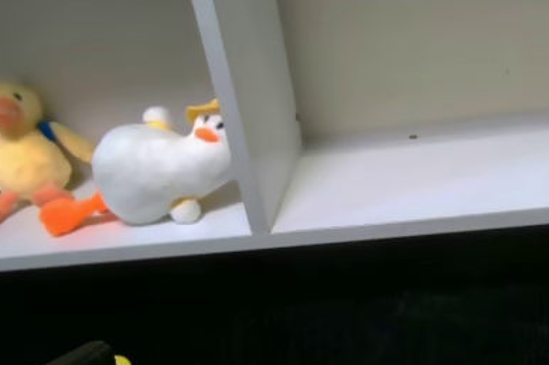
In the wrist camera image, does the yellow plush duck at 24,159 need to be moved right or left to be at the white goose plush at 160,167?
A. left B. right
B.
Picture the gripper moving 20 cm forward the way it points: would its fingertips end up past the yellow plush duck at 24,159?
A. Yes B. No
B.
